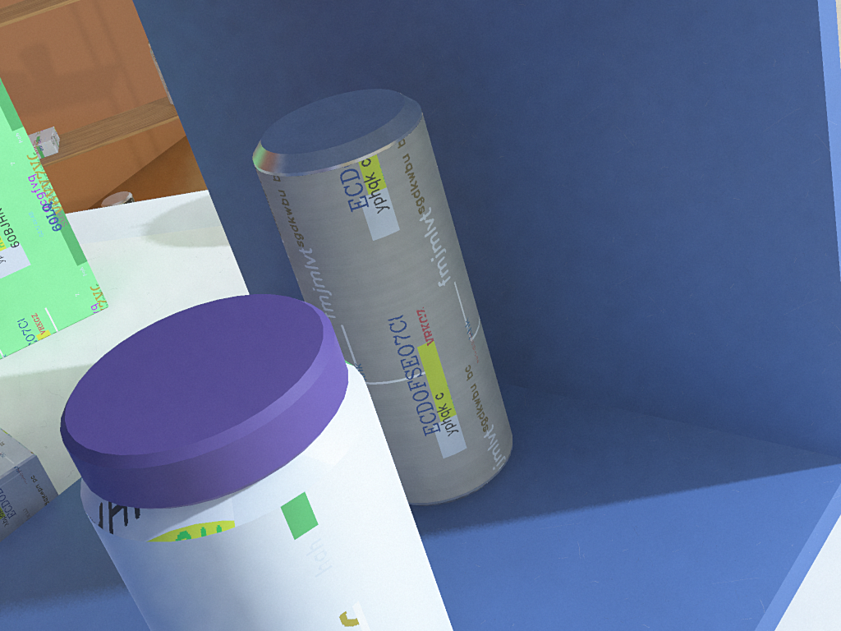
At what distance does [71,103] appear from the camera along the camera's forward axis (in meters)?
3.369

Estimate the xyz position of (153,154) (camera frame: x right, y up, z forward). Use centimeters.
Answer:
(-89.1, 53.5, 367.6)

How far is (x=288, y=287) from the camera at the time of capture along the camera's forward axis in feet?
1.586

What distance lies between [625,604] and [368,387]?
102 mm

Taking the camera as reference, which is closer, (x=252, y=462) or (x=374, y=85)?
(x=252, y=462)

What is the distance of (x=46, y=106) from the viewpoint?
3.289m

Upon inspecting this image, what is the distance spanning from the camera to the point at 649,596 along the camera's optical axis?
318 mm

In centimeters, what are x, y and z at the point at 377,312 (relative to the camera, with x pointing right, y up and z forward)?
(-1.3, 0.1, 33.3)

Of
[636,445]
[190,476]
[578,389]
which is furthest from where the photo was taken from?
[578,389]

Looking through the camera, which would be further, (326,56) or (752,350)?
(326,56)

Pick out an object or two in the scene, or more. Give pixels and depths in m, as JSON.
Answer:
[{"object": "jar", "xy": [247, 476], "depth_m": 0.231}]

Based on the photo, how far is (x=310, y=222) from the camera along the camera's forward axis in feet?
1.052

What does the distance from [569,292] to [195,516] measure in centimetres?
18.3

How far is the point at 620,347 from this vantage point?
378 millimetres

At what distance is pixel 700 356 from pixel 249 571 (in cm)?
18.1

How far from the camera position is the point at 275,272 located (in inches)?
19.03

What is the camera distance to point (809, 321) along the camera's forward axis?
1.064ft

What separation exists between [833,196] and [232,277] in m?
0.371
